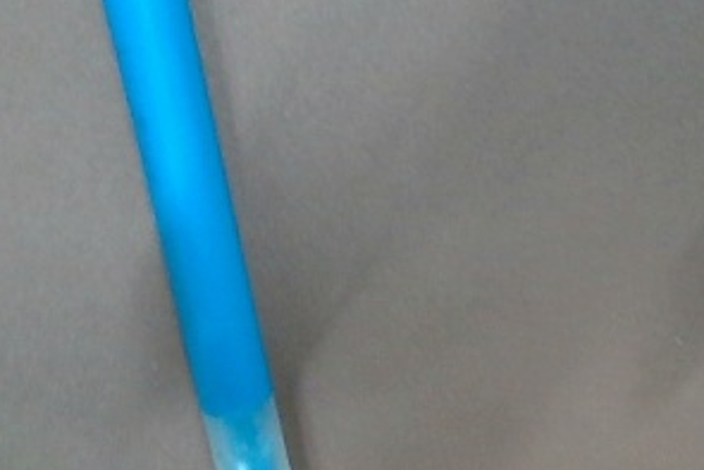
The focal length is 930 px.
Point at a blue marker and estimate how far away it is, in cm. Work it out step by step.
Location: (194, 237)
Endpoints: (162, 251), (239, 234)
Size in the image = sqrt((239 - 162)^2 + (251 - 234)^2) = 79 px
Real size: about 1.5 cm
Distance from the camera = focal length * real size / size in the image = 930 * 1.5 / 79 = 17.7 cm
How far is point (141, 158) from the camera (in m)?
0.175
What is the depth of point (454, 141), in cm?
19.2
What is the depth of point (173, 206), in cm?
17.3
